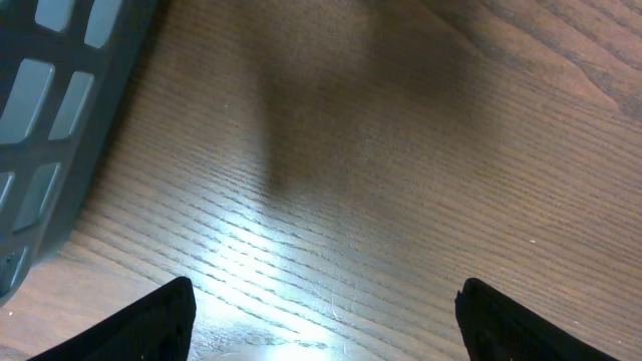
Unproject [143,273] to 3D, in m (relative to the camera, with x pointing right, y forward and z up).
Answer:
(-0.099, 0.179, -0.051)

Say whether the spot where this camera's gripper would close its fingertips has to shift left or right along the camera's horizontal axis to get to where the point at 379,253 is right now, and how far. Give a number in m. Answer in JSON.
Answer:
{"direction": "right", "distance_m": 0.033}

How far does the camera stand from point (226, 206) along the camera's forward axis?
6.95 inches

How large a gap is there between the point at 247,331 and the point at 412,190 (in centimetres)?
12.3

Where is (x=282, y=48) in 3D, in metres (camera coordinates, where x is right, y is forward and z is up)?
(-0.021, 0.168, 0.068)

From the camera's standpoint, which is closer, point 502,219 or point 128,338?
point 128,338

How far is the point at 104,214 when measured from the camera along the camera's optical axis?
0.574 ft

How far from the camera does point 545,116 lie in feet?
0.579

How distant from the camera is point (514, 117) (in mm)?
176

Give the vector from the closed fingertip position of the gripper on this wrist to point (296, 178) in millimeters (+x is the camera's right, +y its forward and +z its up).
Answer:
(-13, 81, 35)

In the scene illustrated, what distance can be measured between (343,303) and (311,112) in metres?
0.108

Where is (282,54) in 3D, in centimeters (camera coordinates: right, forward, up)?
(-2.1, 16.8, 6.5)

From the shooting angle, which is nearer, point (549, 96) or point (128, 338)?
point (128, 338)

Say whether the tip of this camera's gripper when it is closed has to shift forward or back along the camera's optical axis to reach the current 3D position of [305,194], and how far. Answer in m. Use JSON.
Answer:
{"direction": "forward", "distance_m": 0.082}

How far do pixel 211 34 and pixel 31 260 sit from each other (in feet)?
0.468

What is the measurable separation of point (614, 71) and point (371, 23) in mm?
135

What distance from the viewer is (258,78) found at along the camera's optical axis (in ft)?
0.556

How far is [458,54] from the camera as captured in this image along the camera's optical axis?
0.171m

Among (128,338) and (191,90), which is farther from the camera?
(191,90)

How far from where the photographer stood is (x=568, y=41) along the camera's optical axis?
0.172 meters

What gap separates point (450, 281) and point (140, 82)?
20.0 centimetres

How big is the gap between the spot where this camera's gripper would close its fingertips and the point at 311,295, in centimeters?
9.5

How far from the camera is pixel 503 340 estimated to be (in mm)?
73

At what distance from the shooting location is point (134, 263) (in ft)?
0.586

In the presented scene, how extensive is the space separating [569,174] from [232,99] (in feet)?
0.623
